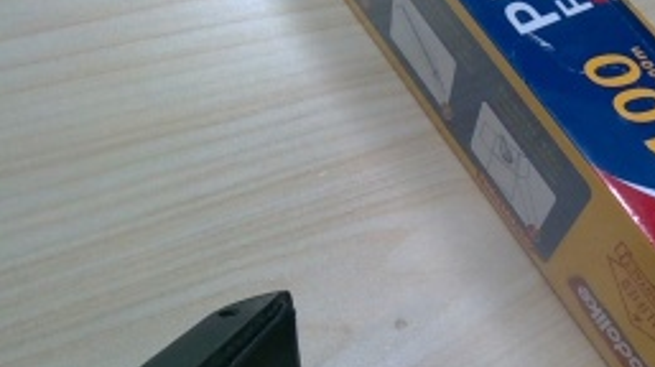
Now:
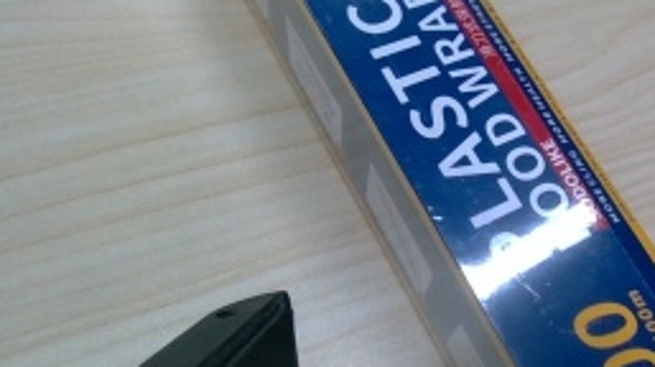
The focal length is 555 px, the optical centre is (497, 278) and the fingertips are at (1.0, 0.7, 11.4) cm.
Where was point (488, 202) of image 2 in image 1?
out of view
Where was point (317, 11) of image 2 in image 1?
out of view
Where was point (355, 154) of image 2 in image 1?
out of view
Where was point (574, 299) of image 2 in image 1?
[583, 50]
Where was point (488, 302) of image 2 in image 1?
[508, 52]
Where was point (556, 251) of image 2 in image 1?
[564, 16]
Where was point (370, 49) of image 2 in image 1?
out of view
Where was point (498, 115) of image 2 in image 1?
out of view
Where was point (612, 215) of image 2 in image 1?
out of view
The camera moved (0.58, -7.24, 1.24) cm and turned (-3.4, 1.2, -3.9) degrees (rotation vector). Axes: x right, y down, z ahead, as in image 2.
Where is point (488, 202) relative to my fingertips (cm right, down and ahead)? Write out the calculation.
Match in image 1: out of view, so can't triangulate
Depth ≈ 13.3 cm
Right of the camera = (x − centre x) × depth ÷ focal length = (488 − 497) × 13.3 ÷ 555 = -0.2 cm
Down from the camera = (y − centre y) × depth ÷ focal length = (202 − 278) × 13.3 ÷ 555 = -1.8 cm
From the fingertips = (right, down, depth) − fingertips = (-0.2, -1.8, 13.3) − (1.0, 0.7, 11.4) = (-1.2, -2.5, 1.9) cm
Between the fingers? no
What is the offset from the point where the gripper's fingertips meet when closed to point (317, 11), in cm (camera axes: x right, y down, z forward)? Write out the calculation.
Match in image 1: out of view, so can't triangulate
Depth ≈ 14.0 cm
Right of the camera = (x − centre x) × depth ÷ focal length = (317 − 497) × 14.0 ÷ 555 = -4.5 cm
Down from the camera = (y − centre y) × depth ÷ focal length = (11 − 278) × 14.0 ÷ 555 = -6.7 cm
From the fingertips = (right, down, depth) − fingertips = (-4.5, -6.7, 14.0) − (1.0, 0.7, 11.4) = (-5.5, -7.4, 2.6) cm
Between the fingers? no
